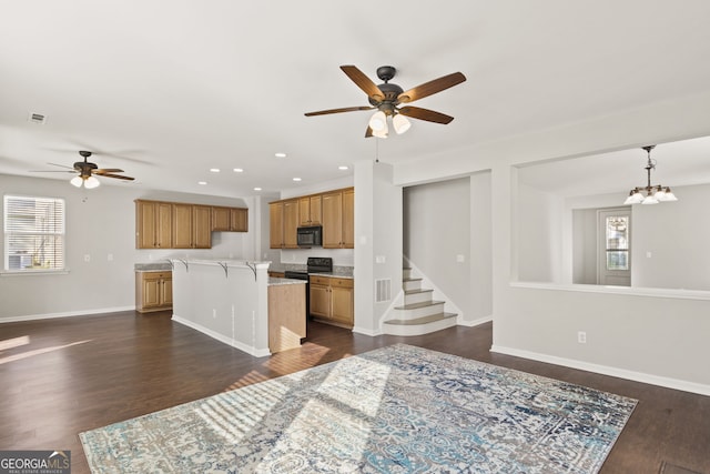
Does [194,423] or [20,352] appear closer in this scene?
[194,423]

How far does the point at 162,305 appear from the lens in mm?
7742

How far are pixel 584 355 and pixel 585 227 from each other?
21.7 feet

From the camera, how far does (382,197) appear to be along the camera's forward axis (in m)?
5.78

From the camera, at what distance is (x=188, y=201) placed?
8680 millimetres

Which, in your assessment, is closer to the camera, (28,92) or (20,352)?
(28,92)

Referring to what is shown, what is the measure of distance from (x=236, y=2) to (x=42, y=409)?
334 centimetres

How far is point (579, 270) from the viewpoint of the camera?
9.55 meters

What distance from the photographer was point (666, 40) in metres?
2.37

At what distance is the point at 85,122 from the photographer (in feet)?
12.6

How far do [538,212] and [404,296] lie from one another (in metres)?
3.61

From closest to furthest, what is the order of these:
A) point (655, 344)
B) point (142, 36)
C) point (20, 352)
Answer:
point (142, 36) → point (655, 344) → point (20, 352)

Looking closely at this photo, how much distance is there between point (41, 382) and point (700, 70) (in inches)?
241

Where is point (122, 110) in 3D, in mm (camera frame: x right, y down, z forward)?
(-2156, -1173, 3518)

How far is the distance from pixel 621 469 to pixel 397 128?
261cm

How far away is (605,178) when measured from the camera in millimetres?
6762

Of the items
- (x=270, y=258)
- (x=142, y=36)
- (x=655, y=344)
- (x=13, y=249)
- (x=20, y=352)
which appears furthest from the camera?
(x=270, y=258)

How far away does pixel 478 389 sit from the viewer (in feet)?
11.1

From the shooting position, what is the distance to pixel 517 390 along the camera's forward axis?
3350mm

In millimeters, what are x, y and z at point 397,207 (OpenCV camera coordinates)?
(679, -476, 6031)

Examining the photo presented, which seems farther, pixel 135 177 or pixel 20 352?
pixel 135 177

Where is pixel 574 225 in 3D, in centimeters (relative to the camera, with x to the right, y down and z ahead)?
(551, -28, 954)

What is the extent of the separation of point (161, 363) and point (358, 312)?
2.74m
